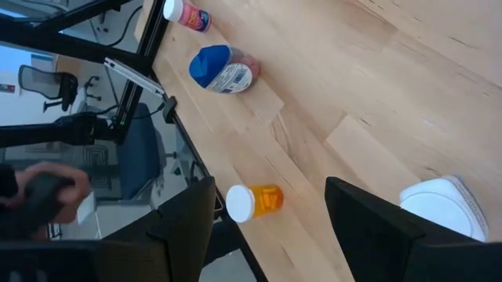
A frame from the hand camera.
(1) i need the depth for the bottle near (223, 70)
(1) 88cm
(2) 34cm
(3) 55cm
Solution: (2)
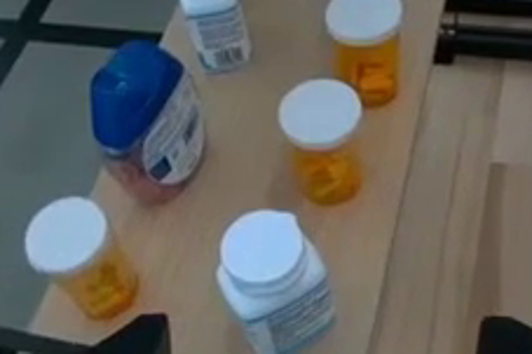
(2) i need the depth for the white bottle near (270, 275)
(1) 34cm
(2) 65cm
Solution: (1)
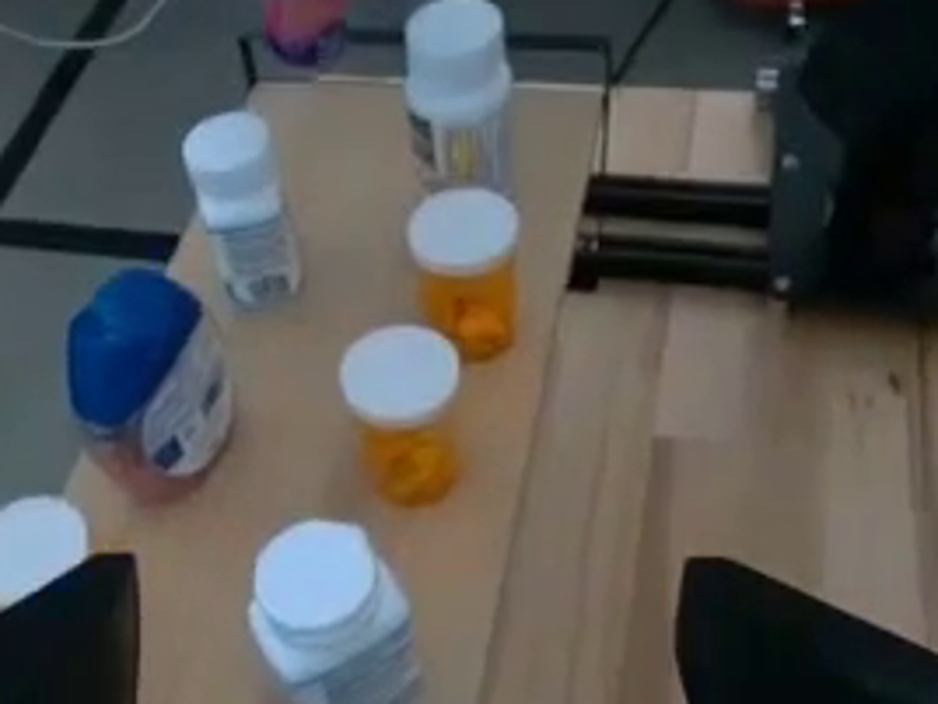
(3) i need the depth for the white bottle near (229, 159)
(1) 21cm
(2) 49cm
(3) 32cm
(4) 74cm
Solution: (2)
